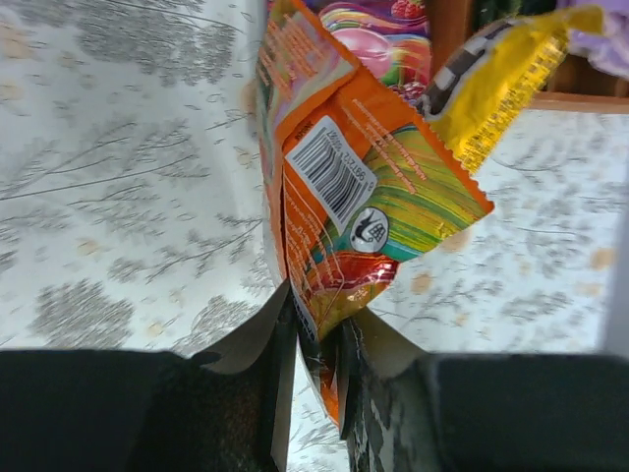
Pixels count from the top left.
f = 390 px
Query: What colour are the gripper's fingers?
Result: The gripper's fingers are black.
Query: From the camera, how far is the point at (142,71)?
Result: 0.236 m
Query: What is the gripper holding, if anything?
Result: A shiny, colourful packet
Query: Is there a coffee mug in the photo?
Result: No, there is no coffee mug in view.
Query: For this image, is the camera closer to the orange candy pouch seen at (339,201) or not, when compared with the point at (558,106)? Write 1 for yes and 0 for no.
Result: 1
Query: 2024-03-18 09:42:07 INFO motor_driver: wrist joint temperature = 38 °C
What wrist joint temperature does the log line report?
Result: 38 °C
Query: Measure the straight-line distance from the orange candy pouch seen at (339,201) to the point at (369,55).
Result: 0.208 m
